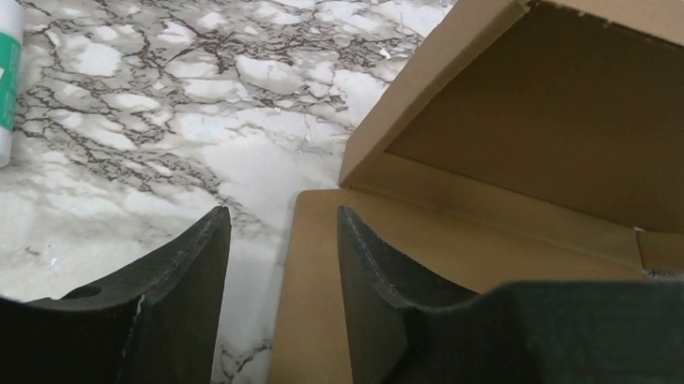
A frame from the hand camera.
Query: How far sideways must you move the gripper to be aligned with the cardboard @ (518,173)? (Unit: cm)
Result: 12.1 cm to the right to line up with the cardboard @ (518,173).
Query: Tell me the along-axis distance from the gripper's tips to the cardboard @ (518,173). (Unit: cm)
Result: The cardboard @ (518,173): 4.9 cm.
